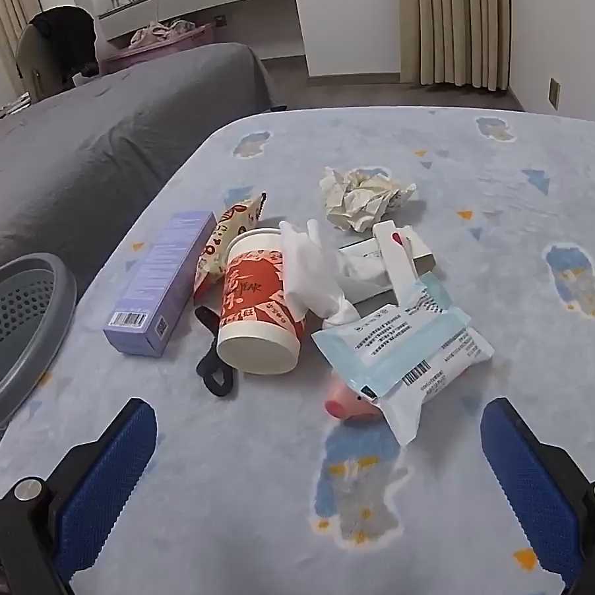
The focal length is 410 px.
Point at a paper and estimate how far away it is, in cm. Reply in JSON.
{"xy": [358, 197], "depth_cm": 34.7}
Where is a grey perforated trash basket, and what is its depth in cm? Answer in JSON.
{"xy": [18, 313], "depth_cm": 45.0}
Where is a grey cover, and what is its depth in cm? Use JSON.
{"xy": [58, 177], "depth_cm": 59.8}
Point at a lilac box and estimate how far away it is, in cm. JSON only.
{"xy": [157, 293], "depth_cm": 30.2}
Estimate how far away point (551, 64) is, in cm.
102.4
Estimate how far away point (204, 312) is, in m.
0.296
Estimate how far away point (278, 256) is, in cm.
26.5
